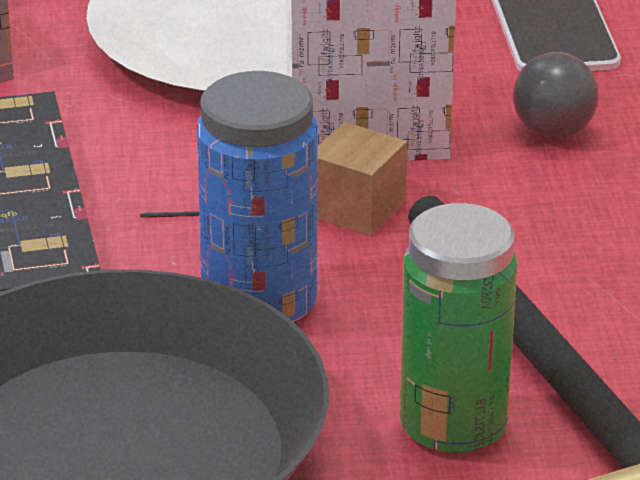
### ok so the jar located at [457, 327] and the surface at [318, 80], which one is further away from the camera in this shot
surface at [318, 80]

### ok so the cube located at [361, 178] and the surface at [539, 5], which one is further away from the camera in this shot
surface at [539, 5]

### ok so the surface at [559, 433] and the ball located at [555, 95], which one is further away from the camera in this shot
ball located at [555, 95]

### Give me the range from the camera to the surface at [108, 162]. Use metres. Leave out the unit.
1.66

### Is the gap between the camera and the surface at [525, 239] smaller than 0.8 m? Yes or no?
no

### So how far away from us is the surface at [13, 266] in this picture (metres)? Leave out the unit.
1.52

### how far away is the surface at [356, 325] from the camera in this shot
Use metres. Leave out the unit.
1.51

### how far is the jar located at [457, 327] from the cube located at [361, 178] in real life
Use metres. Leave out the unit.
0.24

